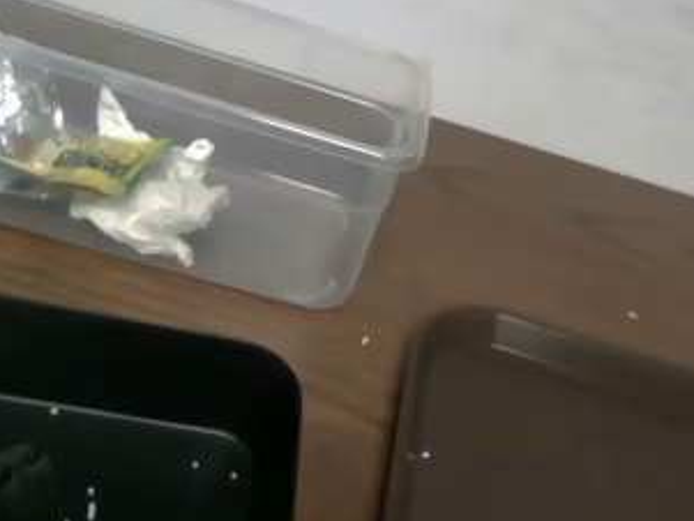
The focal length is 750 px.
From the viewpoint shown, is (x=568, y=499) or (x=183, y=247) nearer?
(x=568, y=499)

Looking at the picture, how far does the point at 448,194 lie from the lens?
1.680 feet

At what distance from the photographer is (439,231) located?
46.8 cm

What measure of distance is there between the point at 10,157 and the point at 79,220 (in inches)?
1.59

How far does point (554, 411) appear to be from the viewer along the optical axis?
0.360 metres

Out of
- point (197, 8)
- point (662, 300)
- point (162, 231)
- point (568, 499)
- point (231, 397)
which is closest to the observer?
point (231, 397)

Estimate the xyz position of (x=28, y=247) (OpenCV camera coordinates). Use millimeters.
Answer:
(-147, -6, 360)

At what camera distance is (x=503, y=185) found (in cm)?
54.3

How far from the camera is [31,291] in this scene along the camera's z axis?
0.339 m

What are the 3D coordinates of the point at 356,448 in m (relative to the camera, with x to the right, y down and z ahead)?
(0.005, 0.077, 0.312)

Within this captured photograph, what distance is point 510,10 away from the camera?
0.560m

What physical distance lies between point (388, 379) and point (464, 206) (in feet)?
0.625

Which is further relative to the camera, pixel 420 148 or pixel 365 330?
pixel 365 330

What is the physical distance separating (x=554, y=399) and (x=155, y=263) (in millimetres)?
206

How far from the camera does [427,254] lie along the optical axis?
1.461ft

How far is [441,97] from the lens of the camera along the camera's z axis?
0.606 metres

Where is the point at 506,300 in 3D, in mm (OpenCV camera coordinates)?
(92, 23, 426)

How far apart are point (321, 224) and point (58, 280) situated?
0.395 ft

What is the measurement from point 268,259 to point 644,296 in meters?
0.254

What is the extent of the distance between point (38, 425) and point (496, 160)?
39.9 centimetres

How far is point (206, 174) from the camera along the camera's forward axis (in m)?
0.337

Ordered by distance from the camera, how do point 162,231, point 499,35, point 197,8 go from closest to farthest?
point 162,231, point 197,8, point 499,35

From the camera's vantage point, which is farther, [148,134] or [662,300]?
[662,300]
